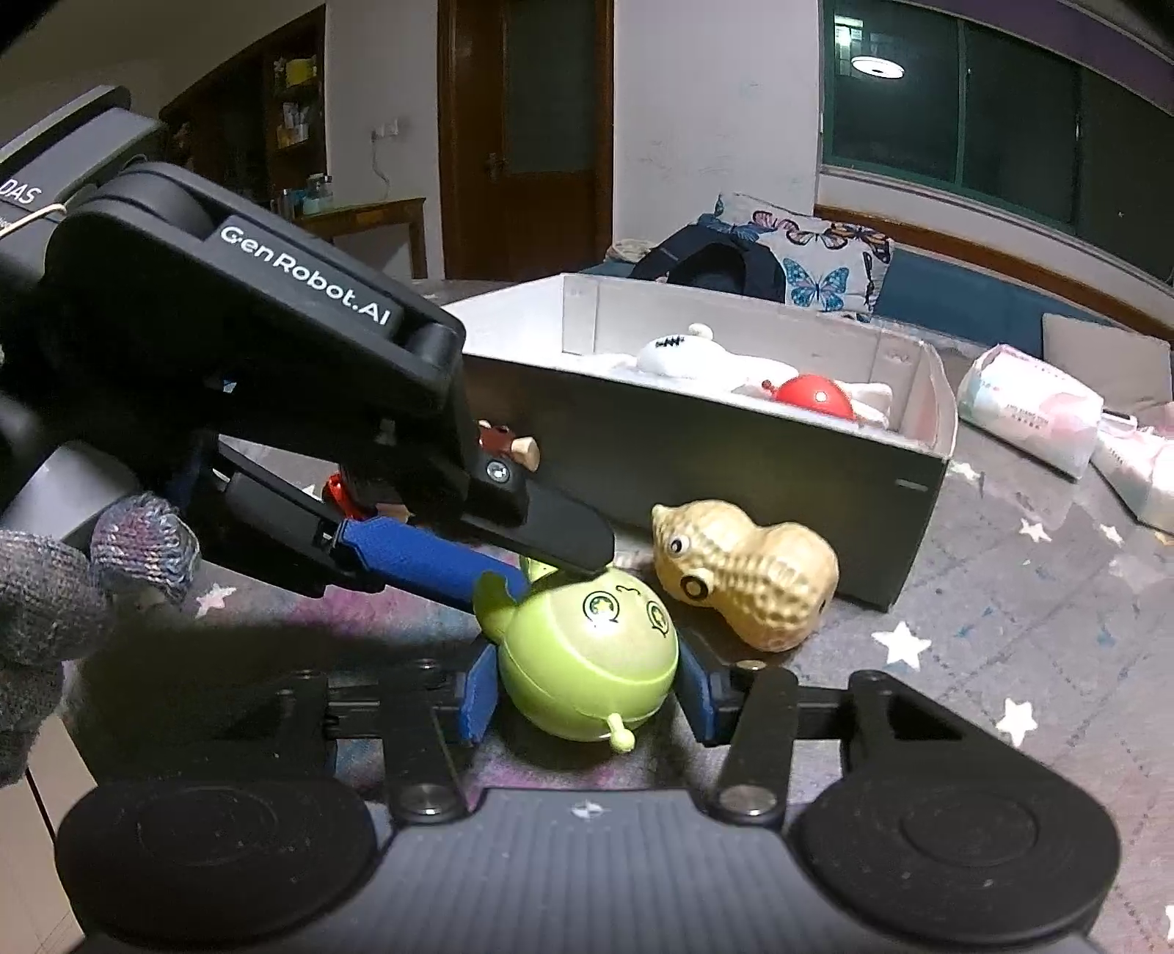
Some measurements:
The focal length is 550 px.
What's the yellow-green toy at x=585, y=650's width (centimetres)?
Around 5.2 centimetres, I'd say.
